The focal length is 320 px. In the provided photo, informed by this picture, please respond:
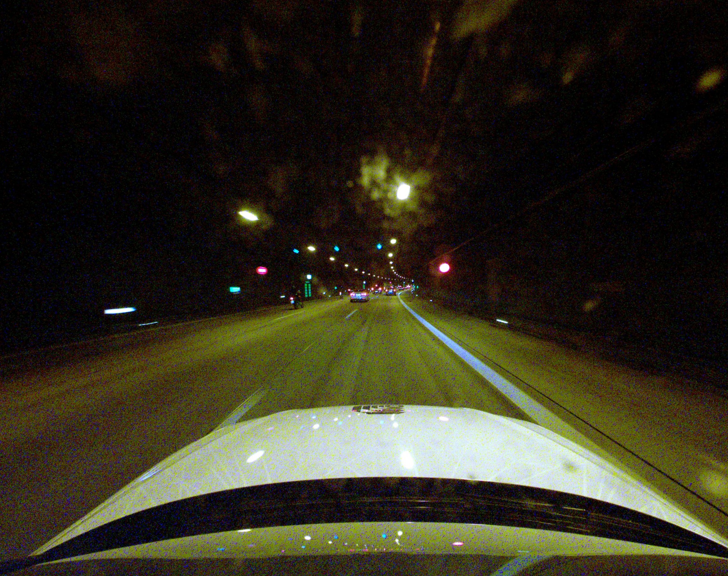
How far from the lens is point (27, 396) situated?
474 cm

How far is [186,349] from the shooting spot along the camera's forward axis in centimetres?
806

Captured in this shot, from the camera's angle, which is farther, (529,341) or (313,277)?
(313,277)

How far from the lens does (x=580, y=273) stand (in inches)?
334

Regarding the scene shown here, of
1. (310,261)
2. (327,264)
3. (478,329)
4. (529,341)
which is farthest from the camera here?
(327,264)

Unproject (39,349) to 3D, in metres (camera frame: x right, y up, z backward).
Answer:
(-8.35, -1.55, -8.43)

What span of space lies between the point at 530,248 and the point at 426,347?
21.3 ft

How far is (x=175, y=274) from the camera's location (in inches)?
653

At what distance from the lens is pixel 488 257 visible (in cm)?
1588

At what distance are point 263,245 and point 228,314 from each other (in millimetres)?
8386

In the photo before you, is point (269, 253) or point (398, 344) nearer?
point (398, 344)

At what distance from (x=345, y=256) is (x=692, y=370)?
31.5 metres

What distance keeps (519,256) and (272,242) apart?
723 inches

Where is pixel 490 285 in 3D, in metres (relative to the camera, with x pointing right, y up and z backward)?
(6.44, 0.15, -15.81)

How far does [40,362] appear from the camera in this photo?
6.86 meters

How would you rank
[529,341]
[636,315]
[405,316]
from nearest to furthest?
[636,315] → [529,341] → [405,316]

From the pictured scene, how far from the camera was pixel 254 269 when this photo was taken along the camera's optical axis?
26.5 meters

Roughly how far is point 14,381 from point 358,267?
166 feet

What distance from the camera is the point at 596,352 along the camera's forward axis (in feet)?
21.6

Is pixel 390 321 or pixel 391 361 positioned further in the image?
pixel 390 321

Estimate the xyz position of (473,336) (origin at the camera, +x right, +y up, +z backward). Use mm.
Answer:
(3307, -1447, -9433)

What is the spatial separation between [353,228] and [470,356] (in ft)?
53.0

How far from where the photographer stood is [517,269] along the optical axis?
41.1ft
